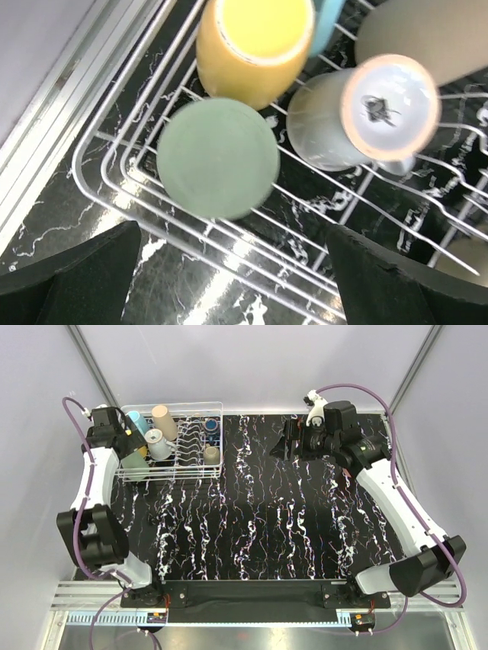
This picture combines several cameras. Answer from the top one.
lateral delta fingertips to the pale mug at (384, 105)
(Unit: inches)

3.8 inches to the right

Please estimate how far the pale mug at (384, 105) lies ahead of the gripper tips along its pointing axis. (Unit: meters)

0.098 meters

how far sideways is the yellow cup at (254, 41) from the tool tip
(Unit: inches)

0.4 inches to the right

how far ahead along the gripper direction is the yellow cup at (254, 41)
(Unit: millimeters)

100 millimeters

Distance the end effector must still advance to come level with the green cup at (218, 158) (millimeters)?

33 millimeters

